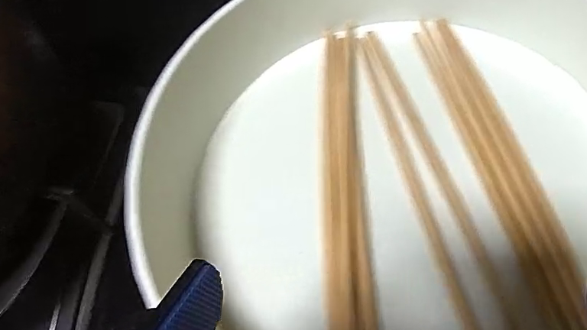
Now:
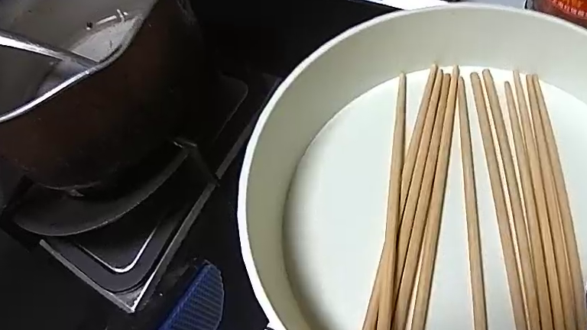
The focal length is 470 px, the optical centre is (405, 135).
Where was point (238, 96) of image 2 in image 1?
[114, 122]
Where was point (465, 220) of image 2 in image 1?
[412, 204]
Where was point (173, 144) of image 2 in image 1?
[46, 198]
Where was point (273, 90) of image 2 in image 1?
[145, 98]
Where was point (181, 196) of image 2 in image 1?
[76, 257]
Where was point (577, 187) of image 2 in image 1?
[526, 133]
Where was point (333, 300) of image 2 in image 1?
out of view
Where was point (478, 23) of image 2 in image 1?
out of view
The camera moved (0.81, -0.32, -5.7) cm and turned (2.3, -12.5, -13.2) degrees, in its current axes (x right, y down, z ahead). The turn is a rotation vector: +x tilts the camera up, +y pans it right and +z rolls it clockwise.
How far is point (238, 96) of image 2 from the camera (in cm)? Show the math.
In image 1: (114, 122)
Lens distortion: too large to triangulate
Estimated depth ~ 38.4 cm
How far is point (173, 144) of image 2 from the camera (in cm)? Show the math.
In image 1: (46, 198)
Lens distortion: too large to triangulate
Estimated depth ~ 29.8 cm
